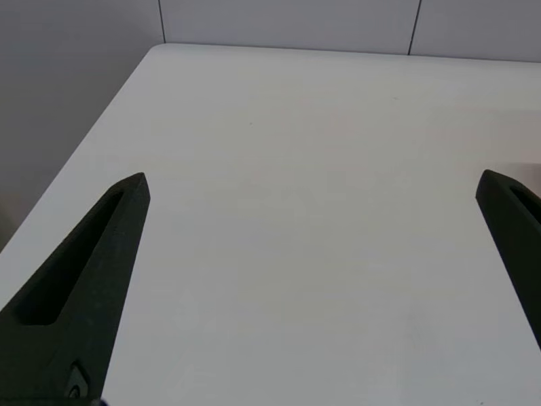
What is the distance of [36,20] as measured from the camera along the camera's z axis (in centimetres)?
70.8

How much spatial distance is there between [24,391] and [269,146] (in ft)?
1.476

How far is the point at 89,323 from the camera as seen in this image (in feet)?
0.265

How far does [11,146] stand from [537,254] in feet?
3.233

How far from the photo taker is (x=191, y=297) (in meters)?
0.344

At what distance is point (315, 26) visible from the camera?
0.691 meters

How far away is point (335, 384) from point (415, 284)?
0.114m

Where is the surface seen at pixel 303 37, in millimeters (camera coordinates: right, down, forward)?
(54, -268, 704)

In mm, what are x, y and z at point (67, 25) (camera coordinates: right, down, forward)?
(-324, -284, 710)

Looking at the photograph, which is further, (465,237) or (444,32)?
(444,32)

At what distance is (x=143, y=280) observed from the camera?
0.356m

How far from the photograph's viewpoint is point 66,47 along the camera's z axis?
0.735 meters

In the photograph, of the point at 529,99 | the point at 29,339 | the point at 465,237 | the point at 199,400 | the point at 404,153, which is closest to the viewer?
the point at 29,339

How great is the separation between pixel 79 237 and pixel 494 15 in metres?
0.755

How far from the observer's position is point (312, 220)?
1.352 ft

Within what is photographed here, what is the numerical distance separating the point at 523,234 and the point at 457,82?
2.046 ft

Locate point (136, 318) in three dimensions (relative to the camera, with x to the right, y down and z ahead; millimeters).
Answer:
(-99, 86, 328)

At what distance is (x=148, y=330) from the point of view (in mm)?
320

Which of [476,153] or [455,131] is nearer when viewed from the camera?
[476,153]

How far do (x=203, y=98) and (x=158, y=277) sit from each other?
0.987 ft

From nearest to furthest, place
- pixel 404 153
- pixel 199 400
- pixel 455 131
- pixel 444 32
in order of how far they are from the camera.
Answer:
pixel 199 400
pixel 404 153
pixel 455 131
pixel 444 32

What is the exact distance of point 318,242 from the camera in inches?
15.44

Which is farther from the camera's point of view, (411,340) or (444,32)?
(444,32)
